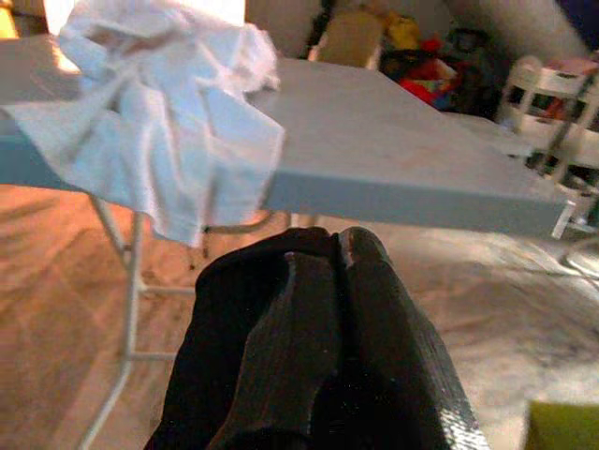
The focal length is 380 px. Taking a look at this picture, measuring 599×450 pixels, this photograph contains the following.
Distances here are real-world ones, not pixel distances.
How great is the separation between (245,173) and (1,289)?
1.23m

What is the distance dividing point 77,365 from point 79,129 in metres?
0.90

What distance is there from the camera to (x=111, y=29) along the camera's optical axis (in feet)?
1.12

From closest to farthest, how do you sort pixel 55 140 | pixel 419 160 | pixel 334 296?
pixel 334 296
pixel 55 140
pixel 419 160

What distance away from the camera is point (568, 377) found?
1.12 metres

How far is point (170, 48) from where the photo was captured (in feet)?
1.05

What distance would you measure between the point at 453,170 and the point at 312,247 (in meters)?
0.32

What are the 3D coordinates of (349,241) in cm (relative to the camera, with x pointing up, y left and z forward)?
(-0.5, -1.2, 8.9)

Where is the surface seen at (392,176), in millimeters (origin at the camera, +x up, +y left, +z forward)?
(38, -81, 330)

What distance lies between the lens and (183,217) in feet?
0.89

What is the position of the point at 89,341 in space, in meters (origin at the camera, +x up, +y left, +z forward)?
(-0.322, 0.559, 1.002)

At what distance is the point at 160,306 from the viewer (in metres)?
1.15

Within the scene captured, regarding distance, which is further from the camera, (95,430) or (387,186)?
(95,430)

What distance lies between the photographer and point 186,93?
0.30m

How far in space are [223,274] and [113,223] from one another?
2.438 feet

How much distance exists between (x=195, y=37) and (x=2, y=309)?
1.11m

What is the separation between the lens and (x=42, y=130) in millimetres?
252

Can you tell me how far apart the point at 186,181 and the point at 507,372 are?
1183 millimetres

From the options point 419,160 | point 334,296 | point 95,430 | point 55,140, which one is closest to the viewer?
point 334,296

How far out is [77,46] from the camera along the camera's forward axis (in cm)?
33.0

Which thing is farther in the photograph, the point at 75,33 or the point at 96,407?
the point at 96,407

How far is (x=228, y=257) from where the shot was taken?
99 millimetres
